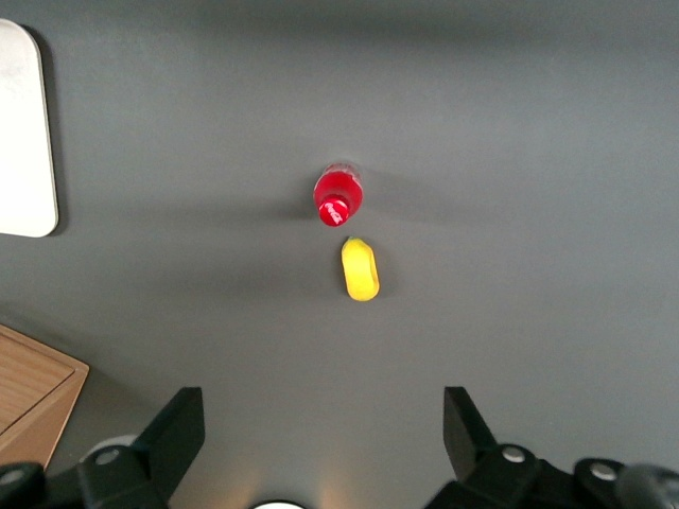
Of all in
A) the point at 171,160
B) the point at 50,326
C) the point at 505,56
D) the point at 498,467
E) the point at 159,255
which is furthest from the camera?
the point at 50,326

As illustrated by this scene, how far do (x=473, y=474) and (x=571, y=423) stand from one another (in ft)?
2.253

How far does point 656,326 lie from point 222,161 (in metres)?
0.651

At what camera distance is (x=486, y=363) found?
61.2cm

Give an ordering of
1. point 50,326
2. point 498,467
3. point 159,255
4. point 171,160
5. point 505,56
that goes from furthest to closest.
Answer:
point 50,326, point 159,255, point 171,160, point 505,56, point 498,467

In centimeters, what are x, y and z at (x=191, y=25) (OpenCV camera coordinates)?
(-17.7, -26.6, 46.9)

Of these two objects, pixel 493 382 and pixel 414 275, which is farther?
pixel 493 382

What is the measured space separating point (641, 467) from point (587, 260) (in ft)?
1.715

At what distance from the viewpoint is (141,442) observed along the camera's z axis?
10.8 centimetres

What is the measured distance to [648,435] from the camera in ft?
2.141

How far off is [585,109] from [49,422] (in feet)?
2.737

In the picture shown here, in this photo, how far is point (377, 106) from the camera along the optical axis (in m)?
0.495

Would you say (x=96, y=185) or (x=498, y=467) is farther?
(x=96, y=185)

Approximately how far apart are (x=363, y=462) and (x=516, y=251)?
424 mm

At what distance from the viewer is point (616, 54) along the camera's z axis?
18.61 inches

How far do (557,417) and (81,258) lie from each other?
2.474 feet

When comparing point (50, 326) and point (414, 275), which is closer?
point (414, 275)

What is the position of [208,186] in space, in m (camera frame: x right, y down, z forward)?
(-0.176, -0.090, 0.530)

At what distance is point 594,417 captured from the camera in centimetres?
64.3

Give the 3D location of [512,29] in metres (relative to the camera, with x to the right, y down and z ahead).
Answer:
(0.194, -0.260, 0.465)

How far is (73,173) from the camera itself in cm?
52.7

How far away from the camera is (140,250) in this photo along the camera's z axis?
0.561m

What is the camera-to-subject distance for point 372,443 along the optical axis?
0.666 m
